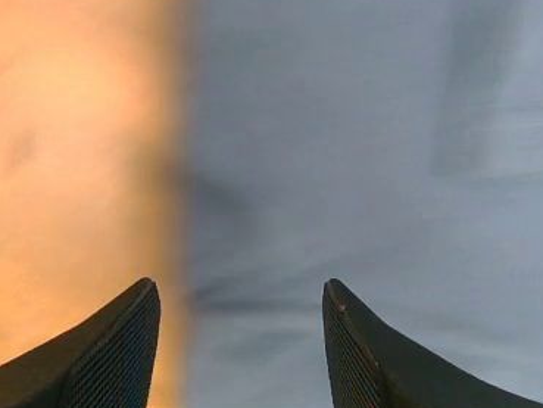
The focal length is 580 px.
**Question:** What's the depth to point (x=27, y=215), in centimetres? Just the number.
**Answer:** 17.1

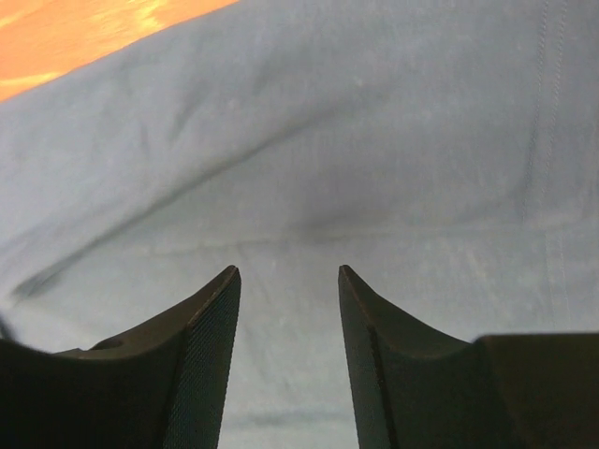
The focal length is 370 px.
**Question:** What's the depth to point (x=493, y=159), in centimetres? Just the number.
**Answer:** 16.8

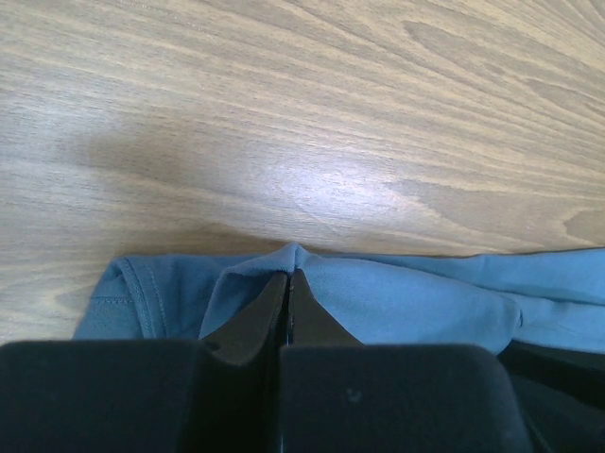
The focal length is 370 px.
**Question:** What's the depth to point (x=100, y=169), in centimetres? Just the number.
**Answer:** 16.6

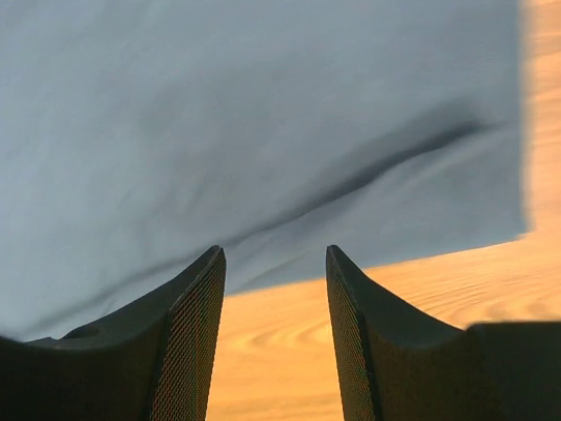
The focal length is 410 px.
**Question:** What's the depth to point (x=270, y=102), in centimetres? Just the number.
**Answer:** 20.1

